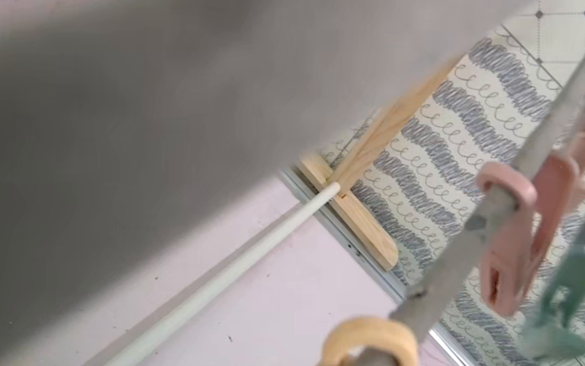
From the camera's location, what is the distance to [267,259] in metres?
0.451

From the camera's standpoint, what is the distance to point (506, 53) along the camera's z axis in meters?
0.408

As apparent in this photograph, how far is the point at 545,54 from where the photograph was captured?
0.388m

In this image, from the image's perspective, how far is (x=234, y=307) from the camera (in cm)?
40.5

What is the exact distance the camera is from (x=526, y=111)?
0.417 m

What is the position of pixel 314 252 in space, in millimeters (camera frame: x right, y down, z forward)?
(26, 67, 484)

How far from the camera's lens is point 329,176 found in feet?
1.807

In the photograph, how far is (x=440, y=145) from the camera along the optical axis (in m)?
0.485

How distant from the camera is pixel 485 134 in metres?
0.451

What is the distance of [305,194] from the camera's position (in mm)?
533
